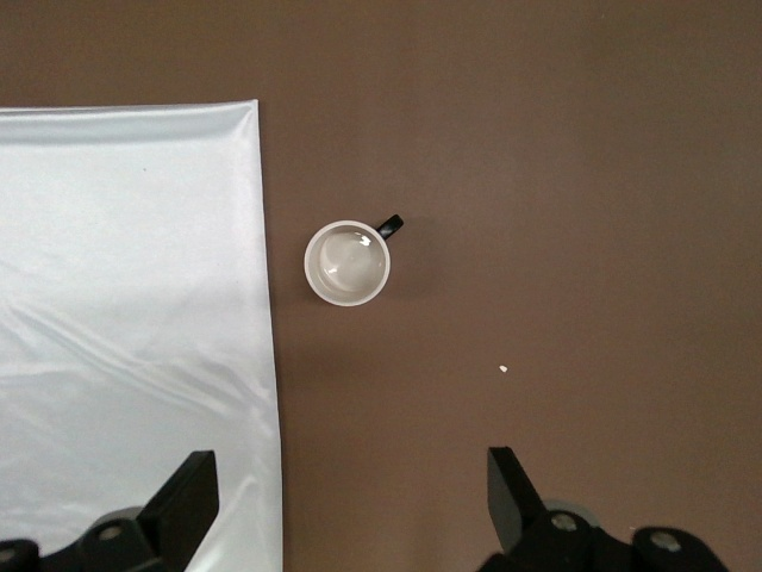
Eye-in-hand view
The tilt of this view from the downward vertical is 5°.
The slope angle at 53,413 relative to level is 1°.
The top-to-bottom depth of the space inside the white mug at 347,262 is 6.9 centimetres.
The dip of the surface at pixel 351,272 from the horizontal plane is 1°.
